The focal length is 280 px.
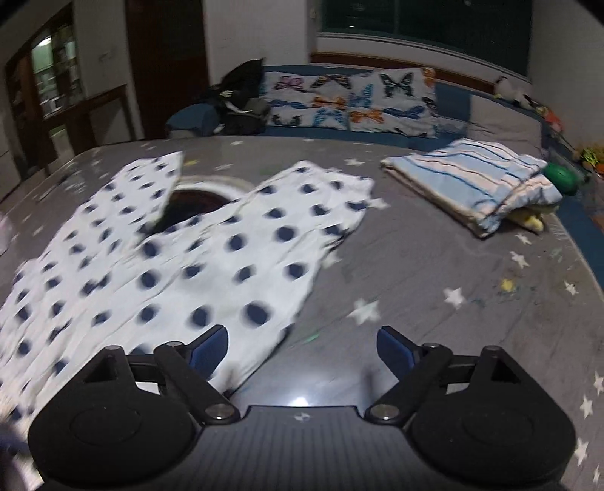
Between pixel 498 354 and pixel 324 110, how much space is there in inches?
70.29

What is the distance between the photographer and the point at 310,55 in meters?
1.768

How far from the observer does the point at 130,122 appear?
7.417 feet

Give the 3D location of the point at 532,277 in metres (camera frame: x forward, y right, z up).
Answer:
(0.239, 0.263, -0.019)

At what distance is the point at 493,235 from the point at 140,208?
18.72 inches

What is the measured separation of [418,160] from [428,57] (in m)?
2.277

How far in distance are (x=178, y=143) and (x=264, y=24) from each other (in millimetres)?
1771

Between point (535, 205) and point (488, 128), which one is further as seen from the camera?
point (488, 128)

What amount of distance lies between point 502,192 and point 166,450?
1.238 feet

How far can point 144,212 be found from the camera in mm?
337

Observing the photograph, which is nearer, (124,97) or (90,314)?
(90,314)

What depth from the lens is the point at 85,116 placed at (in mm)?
2112

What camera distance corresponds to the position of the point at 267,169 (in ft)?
1.349

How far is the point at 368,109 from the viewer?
155.5cm

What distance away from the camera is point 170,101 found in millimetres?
2144

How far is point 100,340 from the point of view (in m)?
0.186

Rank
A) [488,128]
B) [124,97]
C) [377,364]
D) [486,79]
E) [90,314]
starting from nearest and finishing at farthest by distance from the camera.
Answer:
[377,364] < [90,314] < [488,128] < [486,79] < [124,97]

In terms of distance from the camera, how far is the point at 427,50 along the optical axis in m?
1.716

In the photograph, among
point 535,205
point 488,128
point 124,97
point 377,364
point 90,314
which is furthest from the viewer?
point 124,97

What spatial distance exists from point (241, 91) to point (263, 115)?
0.267 metres

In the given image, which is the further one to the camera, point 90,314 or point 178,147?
point 178,147

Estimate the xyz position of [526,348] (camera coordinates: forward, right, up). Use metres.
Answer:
(0.179, 0.198, -0.077)

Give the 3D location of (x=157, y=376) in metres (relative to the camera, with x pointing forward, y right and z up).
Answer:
(0.075, -0.045, -0.036)
